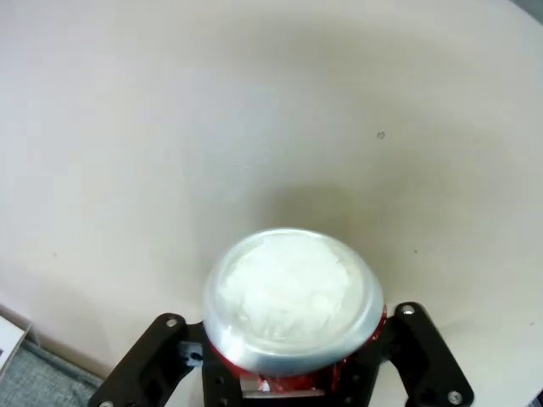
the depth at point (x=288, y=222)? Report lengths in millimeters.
Approximately 144 millimetres.
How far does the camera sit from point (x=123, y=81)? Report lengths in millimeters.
Around 126 millimetres.
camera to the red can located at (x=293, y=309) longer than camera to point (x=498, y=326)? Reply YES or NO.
NO
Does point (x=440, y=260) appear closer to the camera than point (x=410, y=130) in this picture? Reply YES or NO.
NO
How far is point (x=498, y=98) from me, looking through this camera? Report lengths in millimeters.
Looks like 115 millimetres.
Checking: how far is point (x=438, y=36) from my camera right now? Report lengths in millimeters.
109 millimetres.
